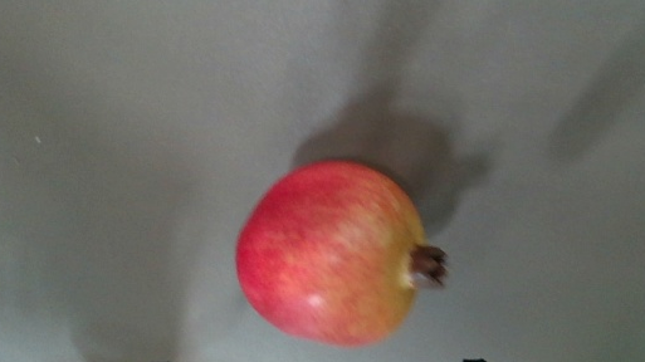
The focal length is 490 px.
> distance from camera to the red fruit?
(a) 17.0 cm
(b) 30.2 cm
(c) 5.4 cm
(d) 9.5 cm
a
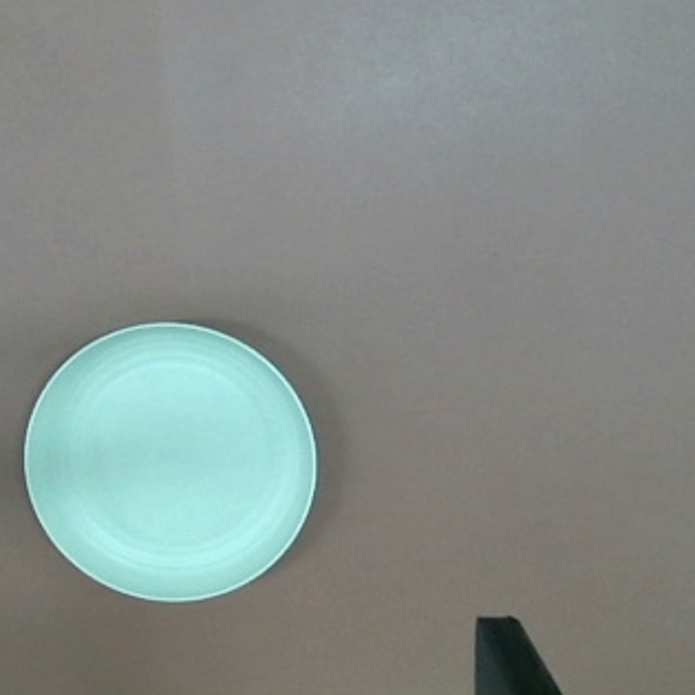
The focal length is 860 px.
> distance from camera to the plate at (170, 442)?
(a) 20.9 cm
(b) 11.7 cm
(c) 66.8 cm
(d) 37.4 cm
c
